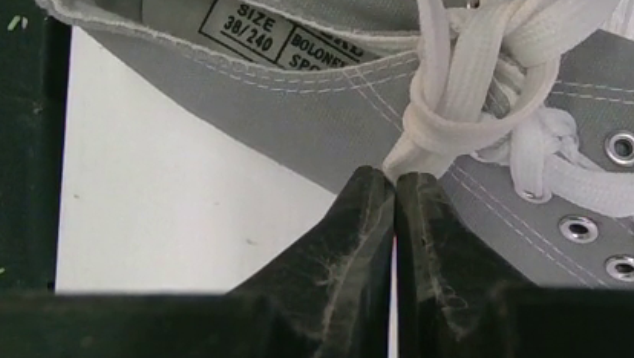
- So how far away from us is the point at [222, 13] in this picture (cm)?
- about 18.4 cm
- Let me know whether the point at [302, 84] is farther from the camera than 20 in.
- no
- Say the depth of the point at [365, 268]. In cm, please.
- about 9.4 cm
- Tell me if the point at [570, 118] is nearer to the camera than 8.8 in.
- yes
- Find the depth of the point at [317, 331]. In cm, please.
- about 6.9 cm
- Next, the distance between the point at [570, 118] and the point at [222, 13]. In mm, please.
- about 98 mm
